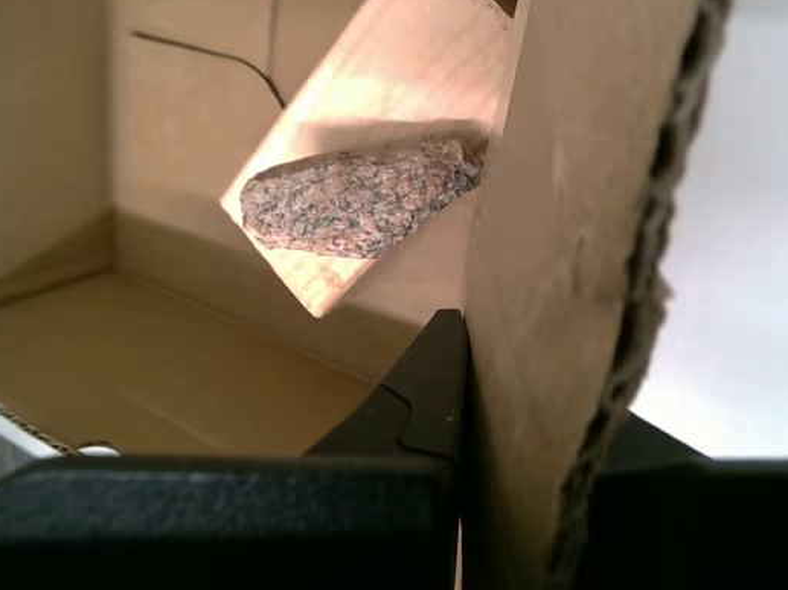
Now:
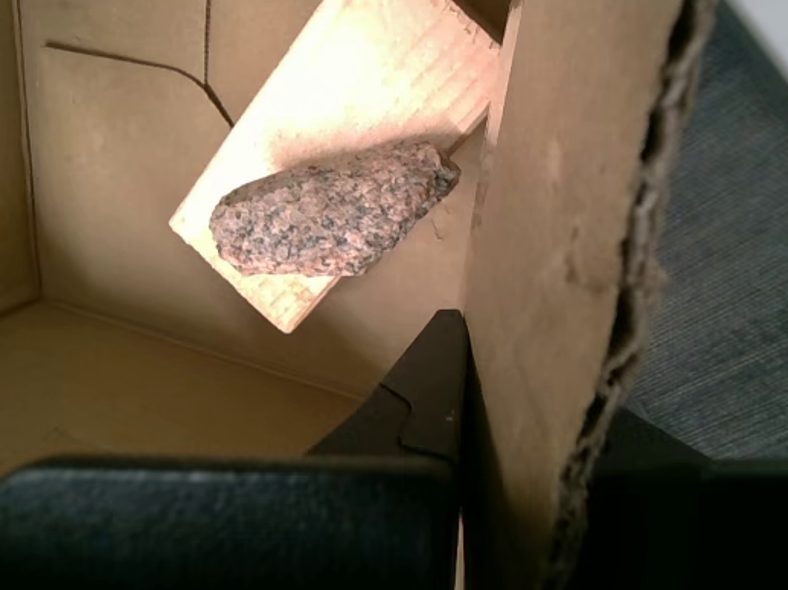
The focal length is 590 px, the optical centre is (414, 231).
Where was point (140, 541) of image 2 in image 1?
on the gripper
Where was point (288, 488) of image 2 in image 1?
on the gripper
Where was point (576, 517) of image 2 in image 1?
on the gripper
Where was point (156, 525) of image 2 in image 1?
on the gripper
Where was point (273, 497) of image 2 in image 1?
on the gripper
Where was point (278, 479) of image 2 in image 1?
on the gripper
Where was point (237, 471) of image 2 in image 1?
on the gripper
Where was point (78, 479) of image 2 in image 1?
on the gripper
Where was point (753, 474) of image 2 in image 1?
on the gripper
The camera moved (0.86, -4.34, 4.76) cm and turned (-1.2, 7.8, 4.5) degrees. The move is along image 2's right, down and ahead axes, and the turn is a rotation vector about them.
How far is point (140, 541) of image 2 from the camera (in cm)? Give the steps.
Same point in image 1: it moves with the camera, so can't triangulate
Depth ≈ 3.5 cm
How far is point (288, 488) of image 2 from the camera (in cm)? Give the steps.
Same point in image 1: it moves with the camera, so can't triangulate
Depth ≈ 3.4 cm
